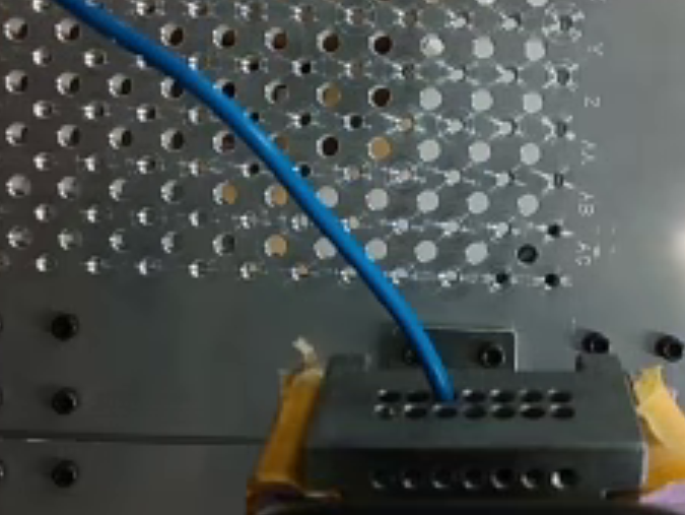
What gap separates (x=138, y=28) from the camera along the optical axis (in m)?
0.37

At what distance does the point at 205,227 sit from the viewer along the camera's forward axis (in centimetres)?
37.1

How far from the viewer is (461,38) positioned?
352 millimetres

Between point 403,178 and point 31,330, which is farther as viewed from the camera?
point 31,330

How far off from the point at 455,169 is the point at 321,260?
6.4 cm

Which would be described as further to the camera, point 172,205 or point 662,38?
point 172,205

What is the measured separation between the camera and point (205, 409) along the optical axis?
1.240 ft

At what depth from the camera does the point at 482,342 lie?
0.36m

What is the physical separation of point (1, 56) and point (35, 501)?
177 millimetres

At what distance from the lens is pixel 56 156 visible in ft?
1.23

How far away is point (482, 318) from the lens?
361mm

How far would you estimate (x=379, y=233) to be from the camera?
0.36 meters

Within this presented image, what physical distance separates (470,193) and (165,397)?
14.7cm

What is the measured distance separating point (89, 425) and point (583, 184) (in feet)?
0.72

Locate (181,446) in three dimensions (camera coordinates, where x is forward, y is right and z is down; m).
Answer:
(0.381, -0.065, 0.076)

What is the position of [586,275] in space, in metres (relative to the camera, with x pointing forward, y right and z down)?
(0.354, 0.096, 0.007)
